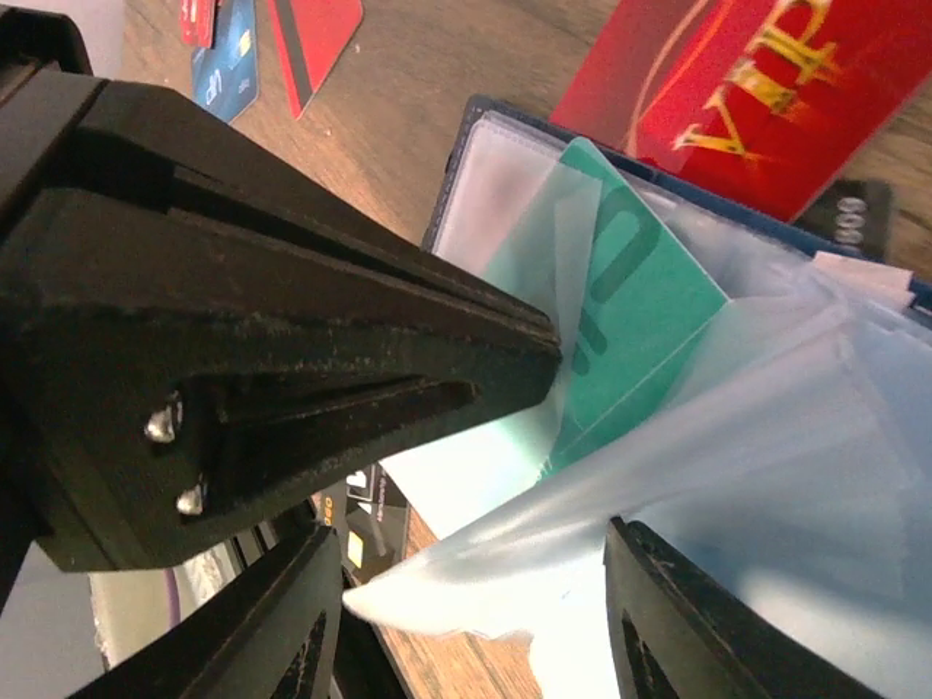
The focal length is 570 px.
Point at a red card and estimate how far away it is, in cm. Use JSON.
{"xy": [749, 98], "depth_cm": 9.1}
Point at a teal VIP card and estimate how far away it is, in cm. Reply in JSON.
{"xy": [651, 299], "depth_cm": 9.1}
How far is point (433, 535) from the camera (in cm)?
16.3
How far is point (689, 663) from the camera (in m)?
0.065
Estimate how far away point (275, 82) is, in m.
0.226
